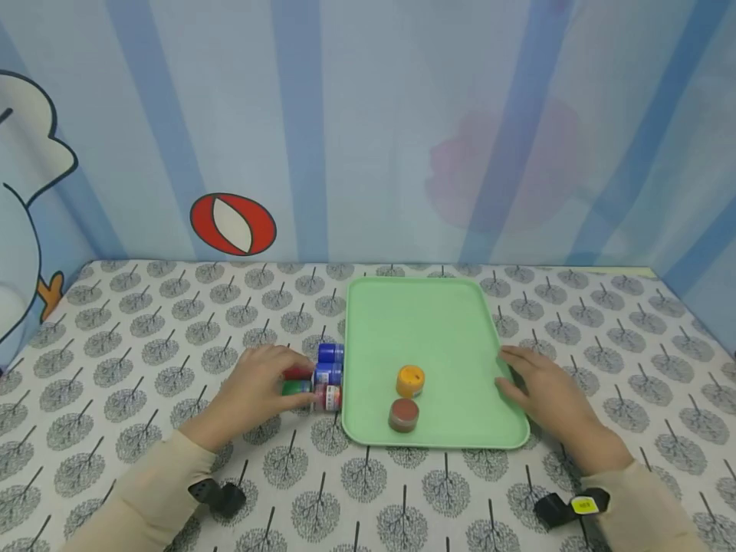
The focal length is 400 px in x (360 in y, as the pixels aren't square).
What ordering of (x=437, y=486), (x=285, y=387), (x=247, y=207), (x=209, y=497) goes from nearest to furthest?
(x=209, y=497) → (x=437, y=486) → (x=285, y=387) → (x=247, y=207)

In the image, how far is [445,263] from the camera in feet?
2.363

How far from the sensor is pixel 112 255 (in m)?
0.682

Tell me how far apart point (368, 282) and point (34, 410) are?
19.00 inches

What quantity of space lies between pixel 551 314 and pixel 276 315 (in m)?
0.430

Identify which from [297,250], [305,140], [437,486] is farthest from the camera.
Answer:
[297,250]

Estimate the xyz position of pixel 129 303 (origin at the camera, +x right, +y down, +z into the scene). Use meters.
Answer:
(-0.377, 0.048, 0.604)

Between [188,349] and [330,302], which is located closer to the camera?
[188,349]

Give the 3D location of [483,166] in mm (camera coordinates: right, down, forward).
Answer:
(166, -176, 585)

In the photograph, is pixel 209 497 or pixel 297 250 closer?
pixel 209 497

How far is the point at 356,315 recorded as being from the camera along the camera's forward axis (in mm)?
597

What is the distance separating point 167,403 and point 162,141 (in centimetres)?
39.0

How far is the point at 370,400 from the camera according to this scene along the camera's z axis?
497 mm

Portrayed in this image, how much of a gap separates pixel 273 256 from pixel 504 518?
0.516 metres

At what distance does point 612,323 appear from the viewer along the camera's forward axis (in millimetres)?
633

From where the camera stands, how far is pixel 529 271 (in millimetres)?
708

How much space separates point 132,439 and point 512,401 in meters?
0.453

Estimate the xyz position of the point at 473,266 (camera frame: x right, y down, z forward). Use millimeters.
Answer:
(187, -18, 717)

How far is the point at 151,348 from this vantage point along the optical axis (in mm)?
542

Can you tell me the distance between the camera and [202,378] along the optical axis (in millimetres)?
514

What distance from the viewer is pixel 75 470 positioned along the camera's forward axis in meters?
0.413

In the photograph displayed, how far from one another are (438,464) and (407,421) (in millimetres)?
59

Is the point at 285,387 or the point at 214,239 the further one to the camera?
the point at 214,239
